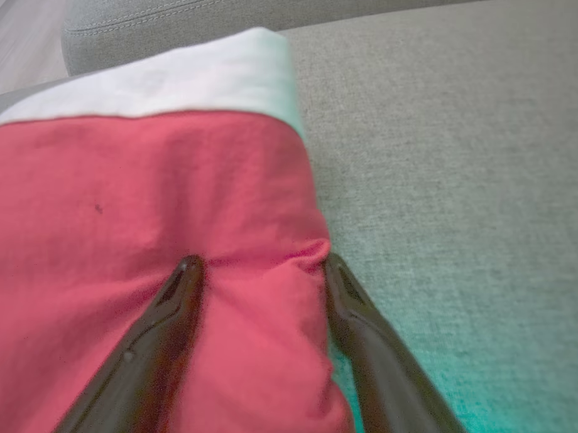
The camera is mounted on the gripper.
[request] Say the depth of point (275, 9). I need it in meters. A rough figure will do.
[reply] ~0.32m
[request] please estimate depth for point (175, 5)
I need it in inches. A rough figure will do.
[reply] ~12in
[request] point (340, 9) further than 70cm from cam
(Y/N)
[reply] N
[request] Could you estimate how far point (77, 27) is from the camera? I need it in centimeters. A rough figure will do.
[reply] ~34cm
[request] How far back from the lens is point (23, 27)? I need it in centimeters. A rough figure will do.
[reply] ~112cm
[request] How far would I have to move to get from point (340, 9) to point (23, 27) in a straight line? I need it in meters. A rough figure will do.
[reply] ~1.45m
